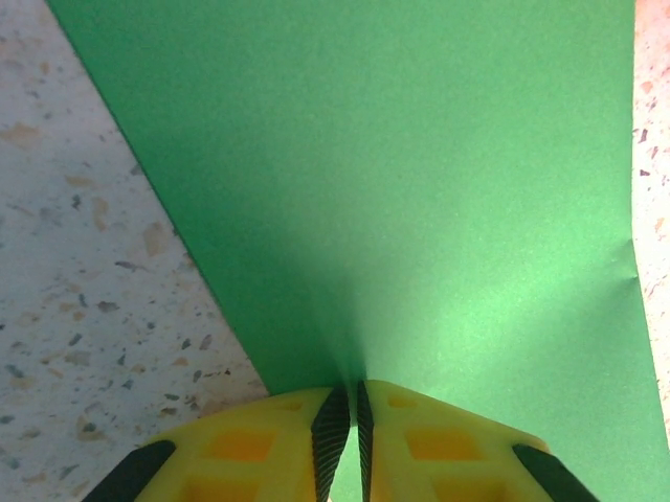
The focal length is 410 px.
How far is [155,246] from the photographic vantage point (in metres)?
0.06

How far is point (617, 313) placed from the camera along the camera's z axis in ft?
0.38

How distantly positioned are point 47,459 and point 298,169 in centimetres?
6.6

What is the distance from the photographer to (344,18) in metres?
0.06

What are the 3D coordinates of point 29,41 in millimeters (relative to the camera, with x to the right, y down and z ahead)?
(-38, -26, 50)

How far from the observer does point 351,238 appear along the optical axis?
0.07 metres

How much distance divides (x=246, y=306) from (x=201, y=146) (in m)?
0.03

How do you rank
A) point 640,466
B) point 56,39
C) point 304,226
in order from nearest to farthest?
point 56,39
point 304,226
point 640,466

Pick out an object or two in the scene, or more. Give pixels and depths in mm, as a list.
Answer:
- paper [420,188]: 77 mm

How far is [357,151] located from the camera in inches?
2.72

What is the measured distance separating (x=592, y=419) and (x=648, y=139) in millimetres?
88

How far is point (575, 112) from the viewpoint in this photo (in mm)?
84

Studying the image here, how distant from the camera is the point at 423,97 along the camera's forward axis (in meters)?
0.07

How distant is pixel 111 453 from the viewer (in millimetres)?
74

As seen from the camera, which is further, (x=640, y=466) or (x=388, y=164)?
(x=640, y=466)

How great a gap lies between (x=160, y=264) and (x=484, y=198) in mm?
62

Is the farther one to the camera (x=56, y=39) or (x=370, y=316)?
(x=370, y=316)

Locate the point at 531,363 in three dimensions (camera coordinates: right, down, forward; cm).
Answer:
(5.2, 3.0, 10.8)
